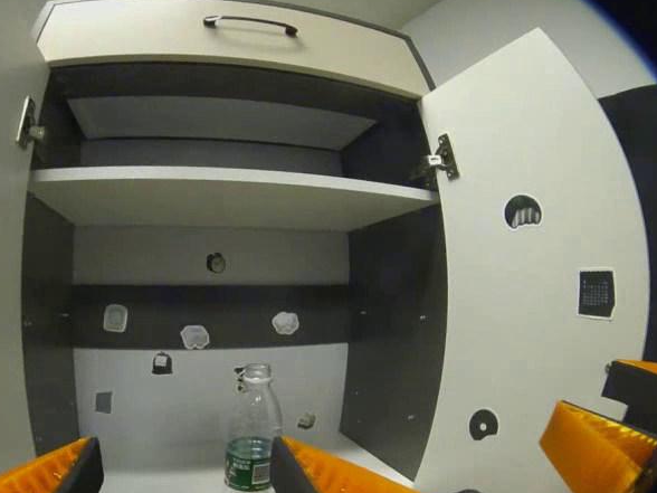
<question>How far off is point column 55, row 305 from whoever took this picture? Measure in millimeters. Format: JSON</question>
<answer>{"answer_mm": 352}</answer>
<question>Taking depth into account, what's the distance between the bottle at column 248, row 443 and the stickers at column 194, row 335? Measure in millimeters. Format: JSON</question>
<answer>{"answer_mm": 261}</answer>
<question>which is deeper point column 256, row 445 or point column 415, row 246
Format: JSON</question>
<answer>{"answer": "point column 415, row 246"}</answer>
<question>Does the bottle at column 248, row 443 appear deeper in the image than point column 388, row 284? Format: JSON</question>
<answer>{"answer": false}</answer>
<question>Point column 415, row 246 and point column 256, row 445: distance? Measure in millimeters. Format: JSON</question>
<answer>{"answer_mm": 351}</answer>
